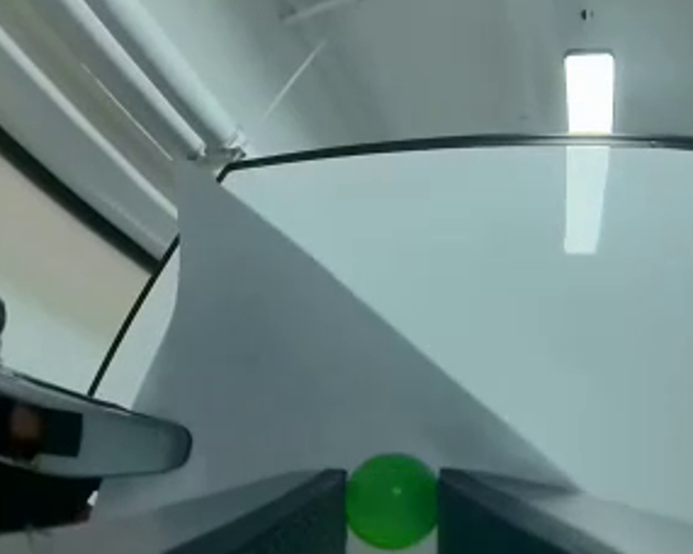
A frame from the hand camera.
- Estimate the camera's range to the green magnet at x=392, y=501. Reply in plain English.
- Along the camera's viewing axis, the green magnet at x=392, y=501 is 9.7 cm out.
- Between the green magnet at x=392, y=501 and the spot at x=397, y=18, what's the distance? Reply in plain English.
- Taking depth into account, the green magnet at x=392, y=501 and the spot at x=397, y=18 are 205.8 cm apart.
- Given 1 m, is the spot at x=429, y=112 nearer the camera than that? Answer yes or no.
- No
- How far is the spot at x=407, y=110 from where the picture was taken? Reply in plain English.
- Measured from the camera, the spot at x=407, y=110 is 208.9 cm away.
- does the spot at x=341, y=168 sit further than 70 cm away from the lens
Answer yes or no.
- No
